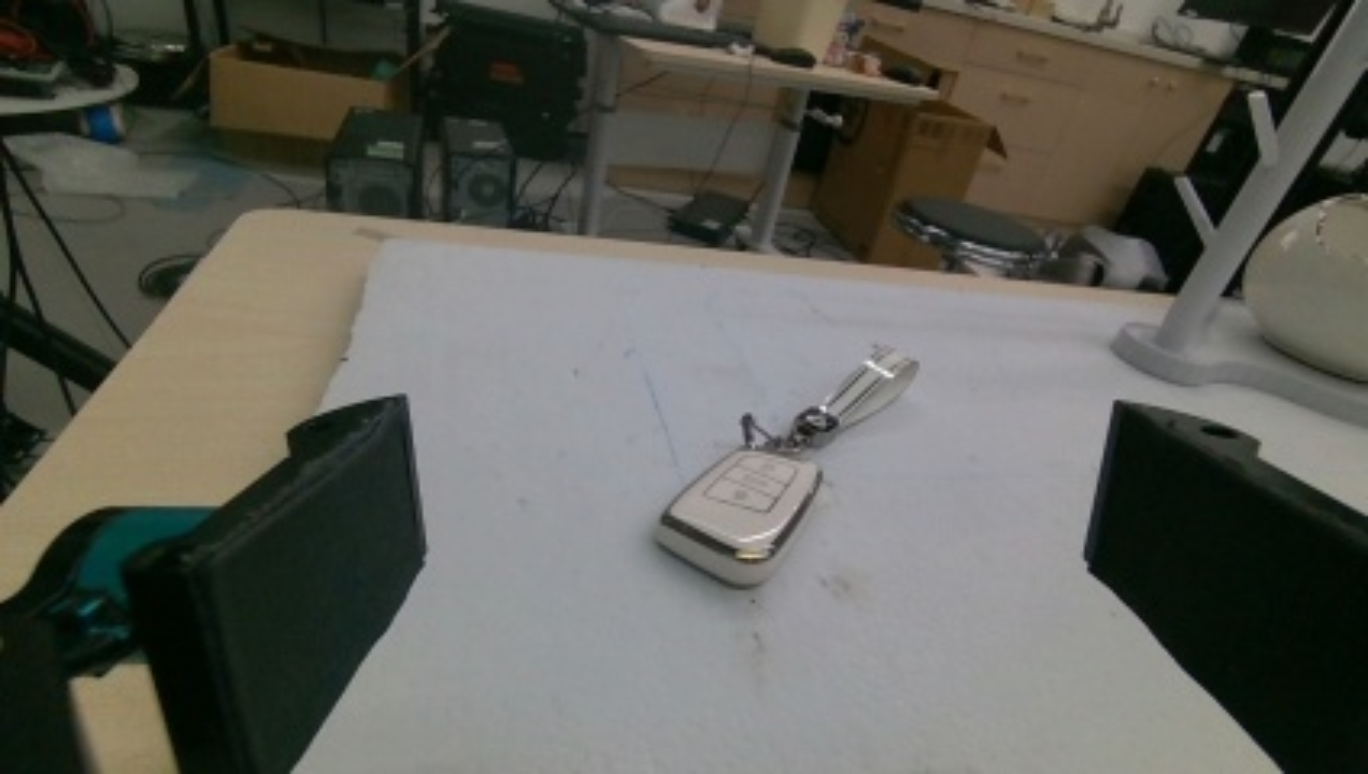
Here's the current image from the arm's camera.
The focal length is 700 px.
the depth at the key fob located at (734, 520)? 232 mm
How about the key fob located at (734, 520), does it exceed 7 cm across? no
